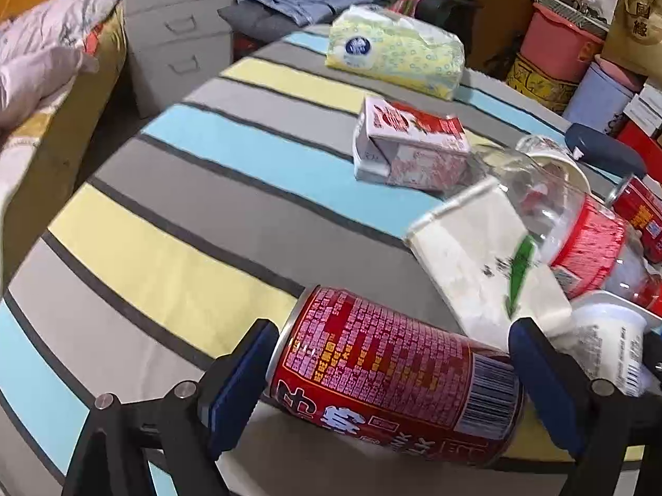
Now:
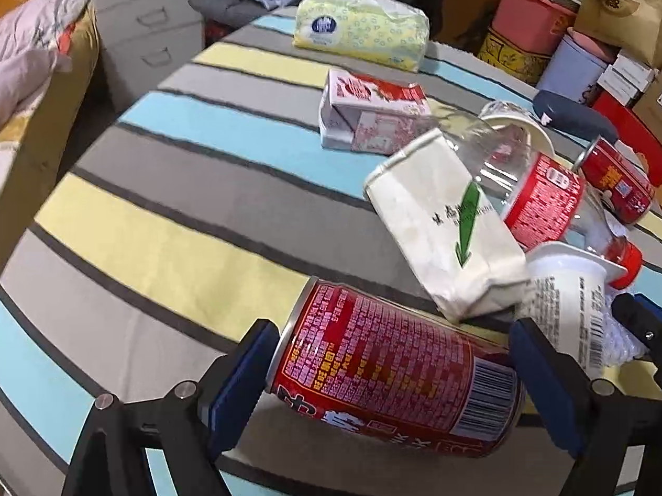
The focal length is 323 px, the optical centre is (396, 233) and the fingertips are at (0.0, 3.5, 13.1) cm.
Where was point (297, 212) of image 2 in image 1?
[329, 249]
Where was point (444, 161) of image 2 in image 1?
[499, 213]
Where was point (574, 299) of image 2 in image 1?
[615, 348]
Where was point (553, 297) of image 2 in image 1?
[595, 345]
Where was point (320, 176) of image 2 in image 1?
[353, 209]
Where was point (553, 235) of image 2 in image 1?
[595, 283]
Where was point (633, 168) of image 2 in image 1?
out of view
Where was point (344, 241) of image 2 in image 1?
[380, 285]
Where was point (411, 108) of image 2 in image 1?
[450, 142]
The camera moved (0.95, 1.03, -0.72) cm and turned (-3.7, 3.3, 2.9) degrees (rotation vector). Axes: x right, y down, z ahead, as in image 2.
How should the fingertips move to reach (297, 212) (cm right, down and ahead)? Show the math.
Match in image 1: (329, 249)
Lens distortion: small
With the camera's turn undone = (329, 249) rotated by (3.7, -3.3, -2.9) degrees = (310, 232)
Disparity in y = 232 − 212 = 20 px
Pixels from centre = 232 − 233 = -1 px
Depth = (focal length × move down − pixels from centre × move ahead) ÷ disparity = (323 × 1.03 − (-1) × (-0.72)) ÷ 20 = (332.69 − 0.72) ÷ 20 = 331.97 ÷ 20 = 16.6 cm
Right of the camera ≈ -5.3 cm
Down from the camera ≈ -1.1 cm
From the fingertips = (right, down, depth) − fingertips = (-5.3, -1.1, 16.6) − (0.0, 3.5, 13.1) = (-5.3, -4.6, 3.5) cm
Between the fingers? no
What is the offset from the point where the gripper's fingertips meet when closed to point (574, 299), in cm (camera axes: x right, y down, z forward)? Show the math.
Match in image 1: (615, 348)
Lens distortion: too large to triangulate
Depth ≈ 12.8 cm
Right of the camera ≈ 8.0 cm
Down from the camera ≈ 2.9 cm
From the fingertips = (right, down, depth) − fingertips = (8.0, 2.9, 12.8) − (0.0, 3.5, 13.1) = (8.0, -0.6, -0.3) cm
Between the fingers? no
